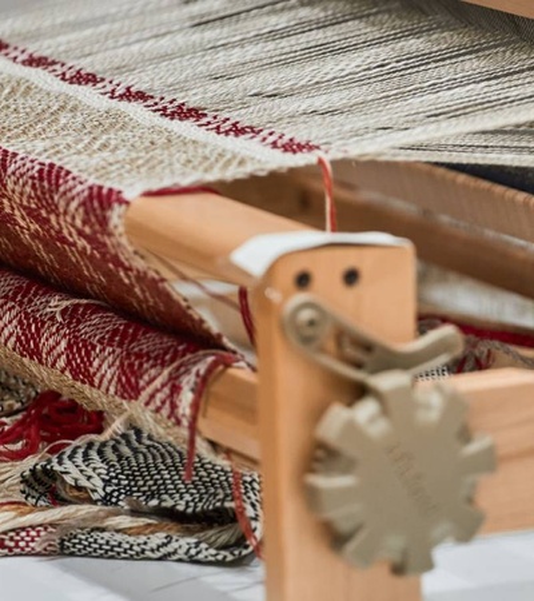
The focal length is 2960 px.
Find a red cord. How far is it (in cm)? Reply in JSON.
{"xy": [196, 409], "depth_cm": 117.8}
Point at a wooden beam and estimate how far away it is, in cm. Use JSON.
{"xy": [199, 231], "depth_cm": 113.7}
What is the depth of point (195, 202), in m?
1.173
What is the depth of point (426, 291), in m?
1.751
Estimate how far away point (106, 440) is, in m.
1.407
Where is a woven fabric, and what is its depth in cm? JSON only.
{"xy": [150, 496], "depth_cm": 137.3}
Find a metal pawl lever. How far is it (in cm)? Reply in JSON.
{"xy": [361, 343], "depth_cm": 110.6}
